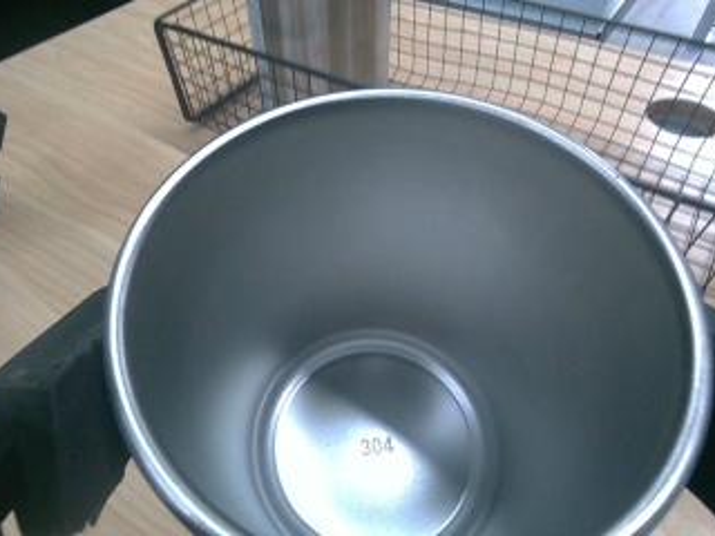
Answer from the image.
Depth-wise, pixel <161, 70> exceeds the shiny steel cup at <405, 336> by 31.6 cm.
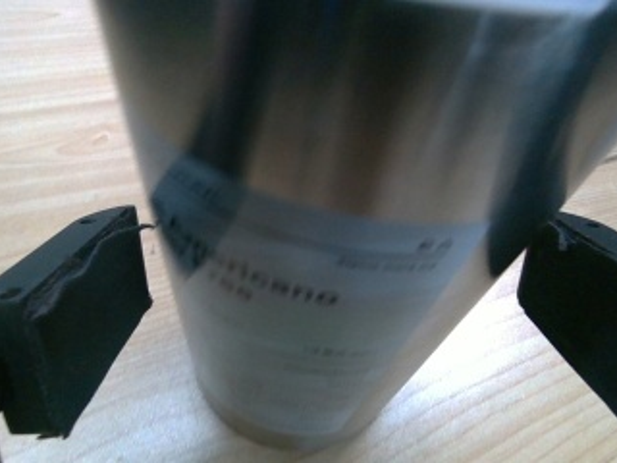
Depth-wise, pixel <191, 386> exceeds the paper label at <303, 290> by 9.9 cm.
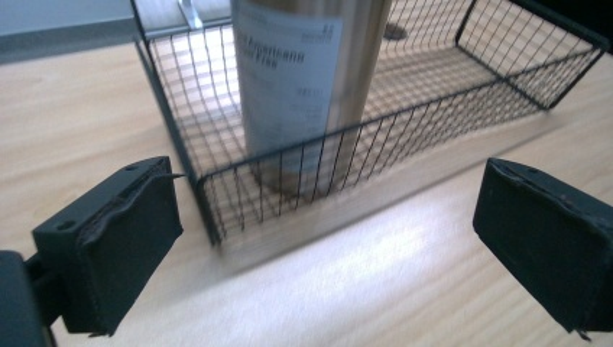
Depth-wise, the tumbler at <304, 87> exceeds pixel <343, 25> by 2.3 cm.
